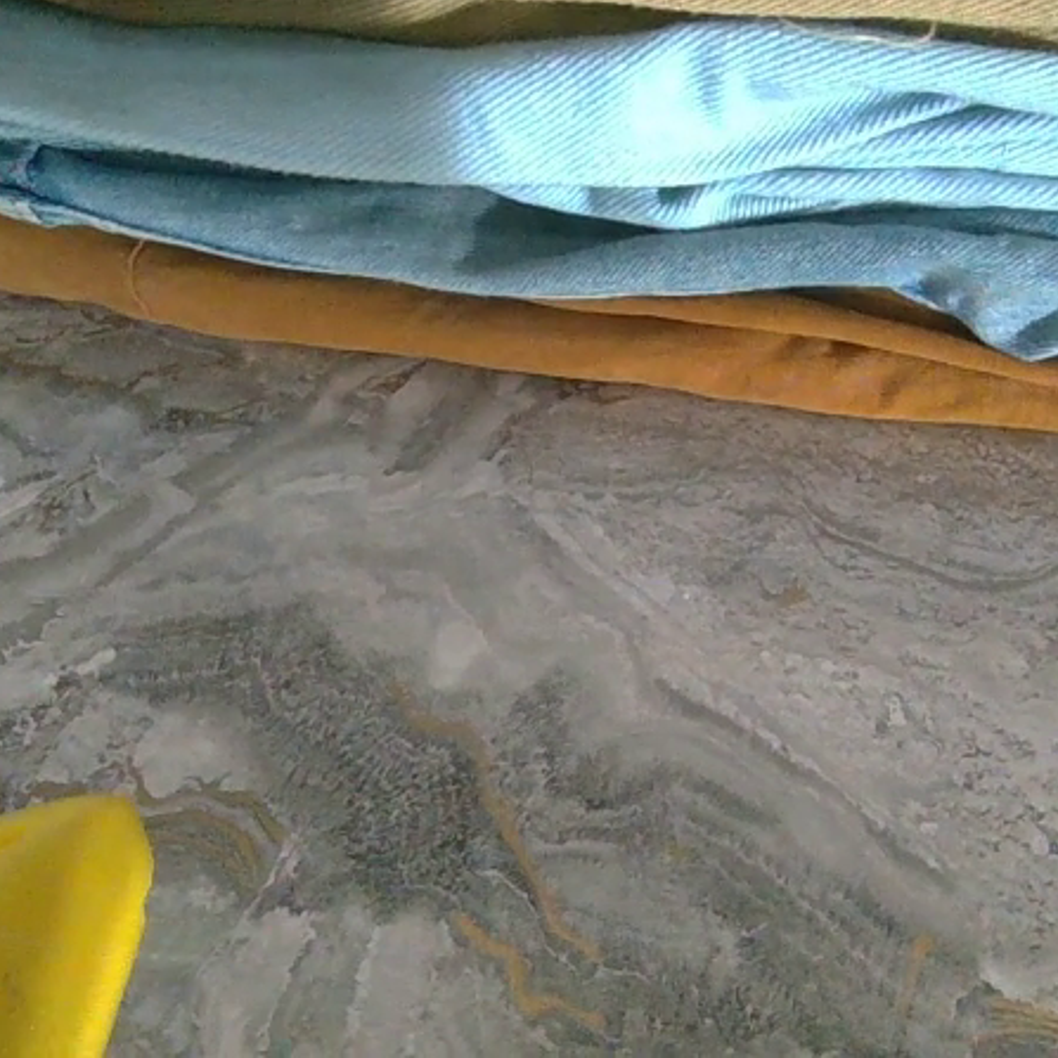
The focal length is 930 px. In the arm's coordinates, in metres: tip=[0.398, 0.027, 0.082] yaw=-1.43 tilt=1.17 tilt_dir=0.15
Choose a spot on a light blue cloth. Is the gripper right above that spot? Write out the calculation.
Light blue cloth: pixel (720, 121)
Spot straight below the gripper: (616, 997)
Offset right in the picture ≈ 0.023 m
Offset up in the picture ≈ 0.117 m
Picture right, in the arm's axes = (cos(yaw), sin(yaw)) = (cos(-1.43), sin(-1.43)) = (0.140, -0.990)
Picture up, in the arm's axes = (-sin(yaw), cos(yaw)) = (0.990, 0.140)
Move = offset right * picture right + offset up * picture up = 0.023 * (0.140, -0.990) + 0.117 * (0.990, 0.140) = (0.119, -0.006) m
Target = tip + move = (0.398, 0.027) + (0.119, -0.006) = (0.517, 0.021) m
Length of the move = sqrt(0.119^2 + (-0.006)^2) = 0.119 m
Lined up (within 0.02 m)? 0.119 >= 0.02, so no
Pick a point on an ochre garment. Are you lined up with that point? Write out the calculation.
Ochre garment: pixel (872, 358)
Spot straight below the gripper: (616, 997)
Offset right in the picture ≈ 0.058 m
Offset up in the picture ≈ 0.119 m
Picture right, in the arm's axes = (cos(yaw), sin(yaw)) = (cos(-1.43), sin(-1.43)) = (0.140, -0.990)
Picture up, in the arm's axes = (-sin(yaw), cos(yaw)) = (0.990, 0.140)
Move = offset right * picture right + offset up * picture up = 0.058 * (0.140, -0.990) + 0.119 * (0.990, 0.140) = (0.126, -0.041) m
Target = tip + move = (0.398, 0.027) + (0.126, -0.041) = (0.524, -0.014) m
Length of the move = sqrt(0.126^2 + (-0.041)^2) = 0.133 m
Lined up (within 0.02 m)? 0.133 >= 0.02, so no
